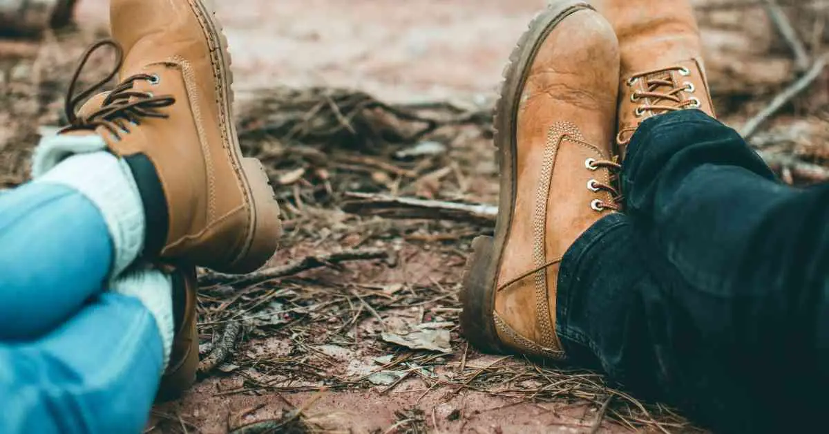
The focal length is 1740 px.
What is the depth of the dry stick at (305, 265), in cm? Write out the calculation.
Opposite edges: (198, 283), (388, 253)
Actual size ≈ 14.2 cm
Size in pixels = √((388 - 198)² + (283 - 253)²) = 192 px
Depth = focal length × actual size / size in pixels = 1740 × 14.2 / 192 = 128.7 cm
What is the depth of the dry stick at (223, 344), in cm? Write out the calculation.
Opposite edges: (239, 322), (203, 373)
Actual size ≈ 4.3 cm
Size in pixels = √((239 - 203)² + (373 - 322)²) = 62 px
Depth = focal length × actual size / size in pixels = 1740 × 4.3 / 62 = 120.7 cm
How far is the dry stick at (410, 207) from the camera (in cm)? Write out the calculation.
Opposite edges: (343, 201), (496, 215)
Actual size ≈ 12.2 cm
Size in pixels = √((496 - 343)² + (215 - 201)²) = 154 px
Depth = focal length × actual size / size in pixels = 1740 × 12.2 / 154 = 137.8 cm
